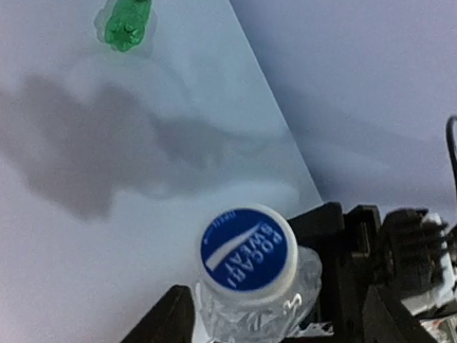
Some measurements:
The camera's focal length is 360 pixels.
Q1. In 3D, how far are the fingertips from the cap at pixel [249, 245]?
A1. 2.1 centimeters.

